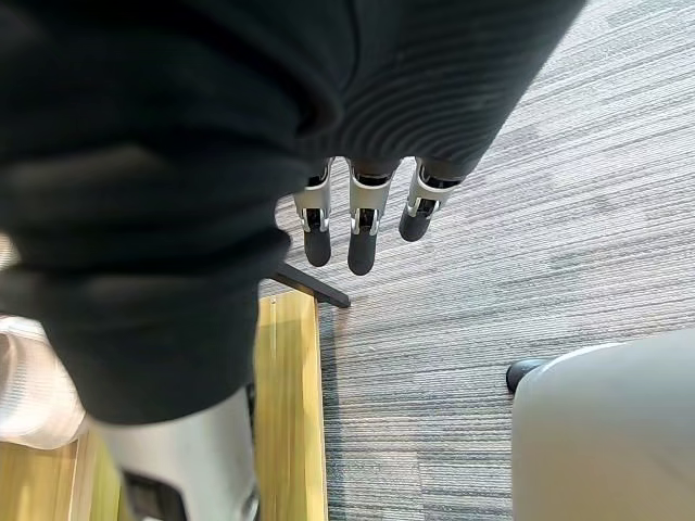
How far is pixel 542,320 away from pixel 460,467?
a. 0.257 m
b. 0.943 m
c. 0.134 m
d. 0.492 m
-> a.
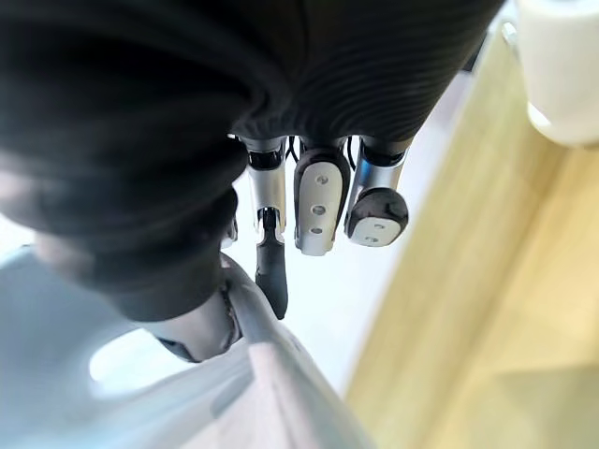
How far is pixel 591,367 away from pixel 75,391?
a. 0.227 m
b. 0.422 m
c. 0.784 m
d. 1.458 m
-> a.
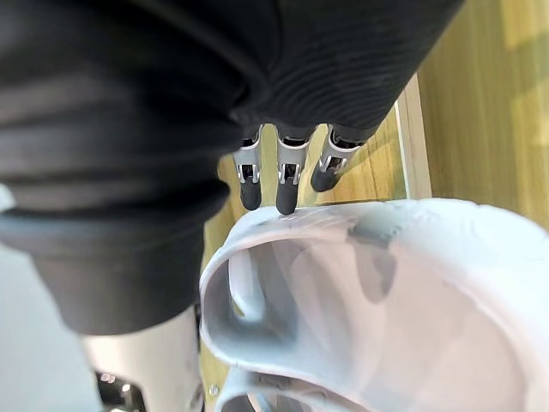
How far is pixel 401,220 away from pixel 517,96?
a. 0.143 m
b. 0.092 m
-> a.
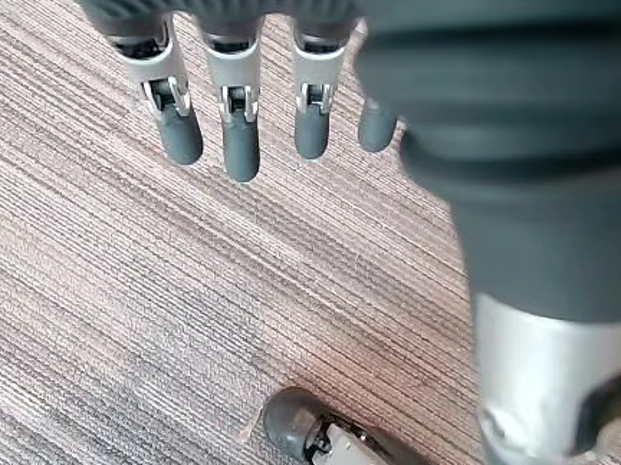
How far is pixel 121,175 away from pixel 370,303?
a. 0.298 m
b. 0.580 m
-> a.
